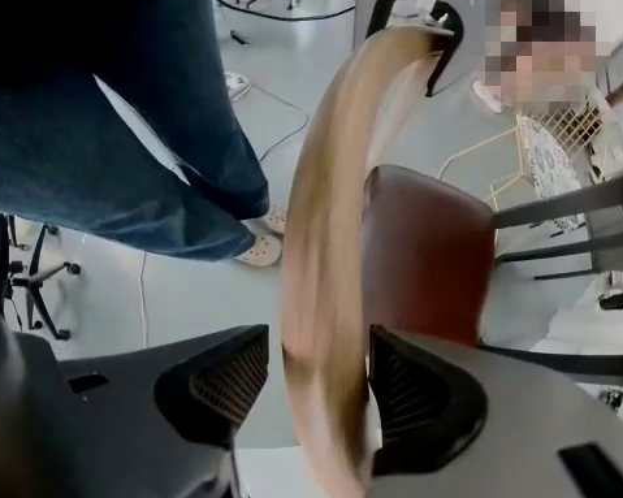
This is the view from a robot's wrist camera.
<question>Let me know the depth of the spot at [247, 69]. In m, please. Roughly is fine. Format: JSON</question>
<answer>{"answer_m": 0.83}</answer>
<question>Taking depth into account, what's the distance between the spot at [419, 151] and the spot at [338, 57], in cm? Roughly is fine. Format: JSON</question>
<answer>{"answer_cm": 78}</answer>
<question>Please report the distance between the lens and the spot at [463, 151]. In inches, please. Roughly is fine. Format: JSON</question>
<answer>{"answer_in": 34}</answer>
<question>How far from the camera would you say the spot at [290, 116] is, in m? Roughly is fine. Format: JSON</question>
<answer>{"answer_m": 0.80}</answer>
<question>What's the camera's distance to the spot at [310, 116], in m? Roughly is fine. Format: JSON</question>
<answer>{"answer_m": 0.81}</answer>
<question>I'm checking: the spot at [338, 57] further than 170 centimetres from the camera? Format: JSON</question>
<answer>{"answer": false}</answer>
